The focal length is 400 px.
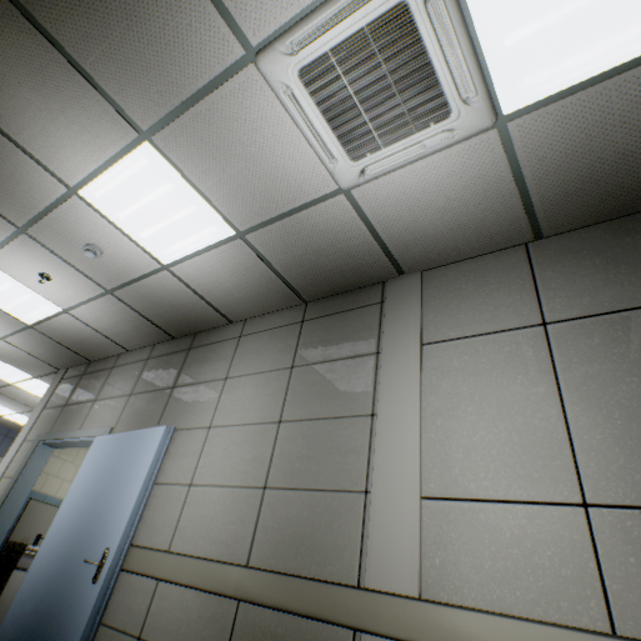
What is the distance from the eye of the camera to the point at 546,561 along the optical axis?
6.30 feet

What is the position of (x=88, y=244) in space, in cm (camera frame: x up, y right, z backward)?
(73, -221, -363)

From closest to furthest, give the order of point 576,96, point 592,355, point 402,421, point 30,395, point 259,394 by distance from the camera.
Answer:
point 576,96 → point 592,355 → point 402,421 → point 259,394 → point 30,395

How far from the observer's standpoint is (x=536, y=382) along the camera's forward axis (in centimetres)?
235

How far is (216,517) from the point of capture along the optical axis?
3.04 metres

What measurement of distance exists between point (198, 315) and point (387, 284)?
2184 mm

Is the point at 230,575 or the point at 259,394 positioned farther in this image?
the point at 259,394

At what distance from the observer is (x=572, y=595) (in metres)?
1.82

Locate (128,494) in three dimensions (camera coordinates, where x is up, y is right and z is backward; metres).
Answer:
(-1.45, -1.63, -3.41)

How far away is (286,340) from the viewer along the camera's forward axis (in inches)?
147

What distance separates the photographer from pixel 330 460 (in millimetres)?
2786

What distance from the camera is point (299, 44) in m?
1.96

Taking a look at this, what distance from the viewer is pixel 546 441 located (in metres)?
2.17

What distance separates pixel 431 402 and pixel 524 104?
5.87ft

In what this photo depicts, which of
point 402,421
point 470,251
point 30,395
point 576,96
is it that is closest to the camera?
point 576,96

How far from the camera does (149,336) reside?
4987 millimetres

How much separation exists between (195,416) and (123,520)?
981 millimetres

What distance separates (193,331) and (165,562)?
93.8 inches

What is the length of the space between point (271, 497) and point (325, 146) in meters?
2.38

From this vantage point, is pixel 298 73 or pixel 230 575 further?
pixel 230 575

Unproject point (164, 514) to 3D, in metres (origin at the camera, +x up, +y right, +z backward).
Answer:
(-1.57, -1.29, -3.35)

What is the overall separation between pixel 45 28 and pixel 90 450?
3.92 meters
